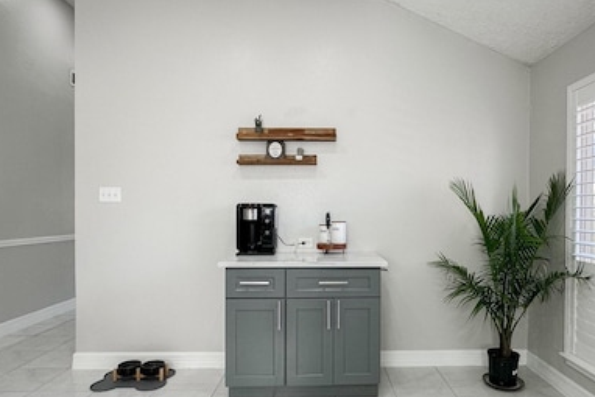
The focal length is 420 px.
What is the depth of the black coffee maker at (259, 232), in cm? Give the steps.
Opposite edges: (256, 203), (256, 254)
Real size ≈ 38.4 cm
Size in pixels = 254 − 203 = 51 px
Depth = focal length × real size ÷ size in pixels = 420 × 38.4 ÷ 51 = 316.2 cm
